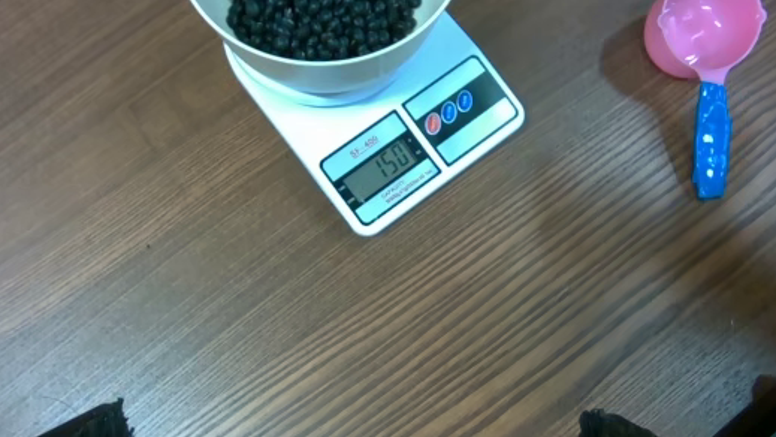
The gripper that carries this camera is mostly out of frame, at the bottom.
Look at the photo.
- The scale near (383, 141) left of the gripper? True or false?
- False.
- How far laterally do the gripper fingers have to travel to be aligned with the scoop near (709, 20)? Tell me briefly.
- Looks like 240mm to the right.
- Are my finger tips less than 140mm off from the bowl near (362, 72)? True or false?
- False.
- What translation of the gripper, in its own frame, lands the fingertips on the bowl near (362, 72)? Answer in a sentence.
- You'd move 2mm to the left, 47mm up and 225mm forward.
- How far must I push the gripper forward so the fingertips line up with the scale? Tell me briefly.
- 268mm in the pointing direction.
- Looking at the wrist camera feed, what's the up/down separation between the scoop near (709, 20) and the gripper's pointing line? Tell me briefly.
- Should be 76mm up.
